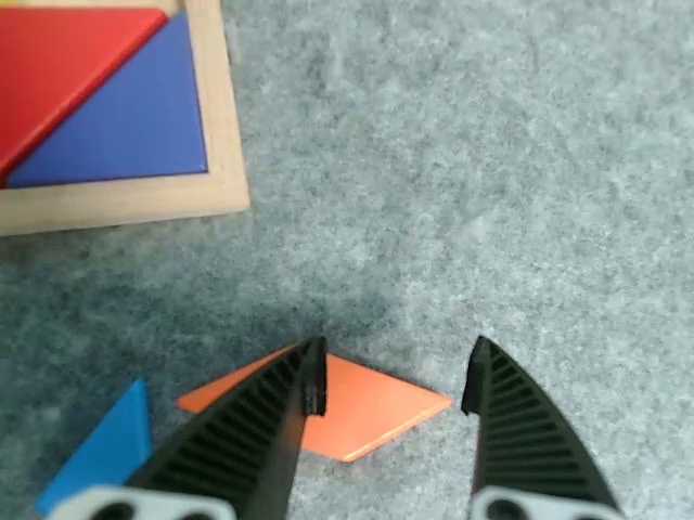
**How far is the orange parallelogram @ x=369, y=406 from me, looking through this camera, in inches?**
~5.4 in

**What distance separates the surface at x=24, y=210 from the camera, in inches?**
~4.9 in

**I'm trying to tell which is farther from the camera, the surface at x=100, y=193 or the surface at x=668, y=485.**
the surface at x=668, y=485

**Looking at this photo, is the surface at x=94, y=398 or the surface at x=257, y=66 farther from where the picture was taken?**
the surface at x=257, y=66

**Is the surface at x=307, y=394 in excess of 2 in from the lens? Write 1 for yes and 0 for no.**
1

